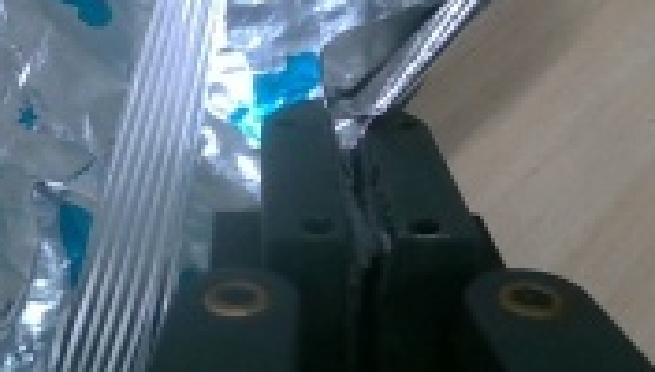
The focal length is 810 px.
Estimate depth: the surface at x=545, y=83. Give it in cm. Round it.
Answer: 13 cm
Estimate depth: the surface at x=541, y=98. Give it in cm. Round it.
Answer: 13 cm
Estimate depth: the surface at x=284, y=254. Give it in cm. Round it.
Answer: 8 cm
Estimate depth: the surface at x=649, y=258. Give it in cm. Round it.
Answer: 13 cm
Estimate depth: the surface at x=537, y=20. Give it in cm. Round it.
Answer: 14 cm
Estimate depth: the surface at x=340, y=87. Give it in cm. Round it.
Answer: 10 cm
